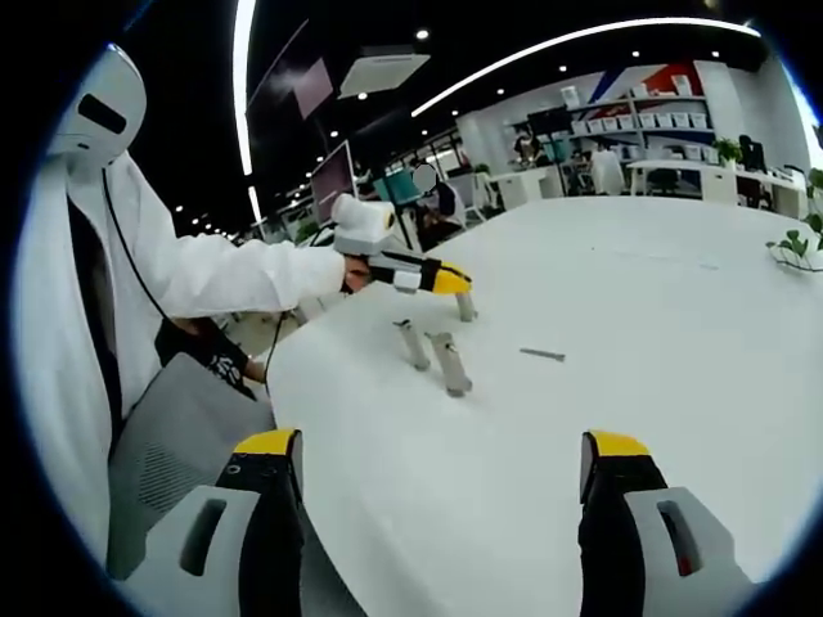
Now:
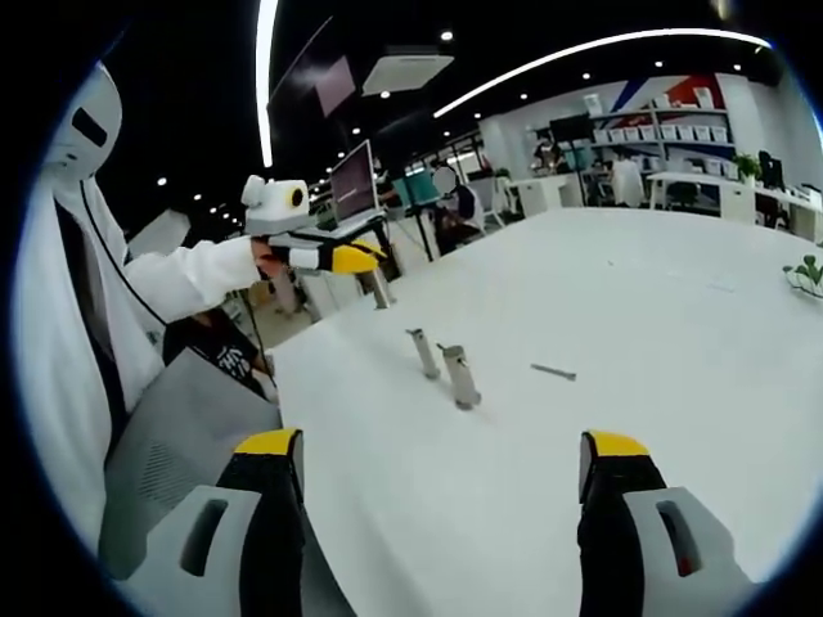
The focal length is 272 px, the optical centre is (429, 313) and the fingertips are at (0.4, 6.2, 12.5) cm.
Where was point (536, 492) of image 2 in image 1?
[534, 477]
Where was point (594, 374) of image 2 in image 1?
[583, 355]
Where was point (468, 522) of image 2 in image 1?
[468, 509]
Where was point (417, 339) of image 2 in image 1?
[404, 331]
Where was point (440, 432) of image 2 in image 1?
[432, 421]
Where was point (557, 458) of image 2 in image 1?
[552, 441]
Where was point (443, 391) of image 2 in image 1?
[433, 380]
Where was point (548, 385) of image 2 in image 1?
[538, 369]
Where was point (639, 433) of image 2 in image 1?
[634, 424]
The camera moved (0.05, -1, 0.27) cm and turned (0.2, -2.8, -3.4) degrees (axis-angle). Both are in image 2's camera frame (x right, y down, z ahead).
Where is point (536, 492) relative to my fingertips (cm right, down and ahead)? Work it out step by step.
Same point in image 1: (534, 477)
Lens distortion: too large to triangulate
Estimated depth: about 15.4 cm
Right of the camera: about 7.7 cm
Down from the camera: about 13.0 cm
Offset = (right, down, depth) - fingertips = (7.7, 13.0, 15.4) - (0.4, 6.2, 12.5) = (7.3, 6.8, 2.9) cm
Between the fingers? no
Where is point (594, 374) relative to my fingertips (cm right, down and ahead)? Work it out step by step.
Same point in image 1: (583, 355)
Lens distortion: too large to triangulate
Estimated depth: about 23.3 cm
Right of the camera: about 16.6 cm
Down from the camera: about 6.2 cm
Offset = (right, down, depth) - fingertips = (16.6, 6.2, 23.3) - (0.4, 6.2, 12.5) = (16.2, 0.0, 10.8) cm
Between the fingers? no
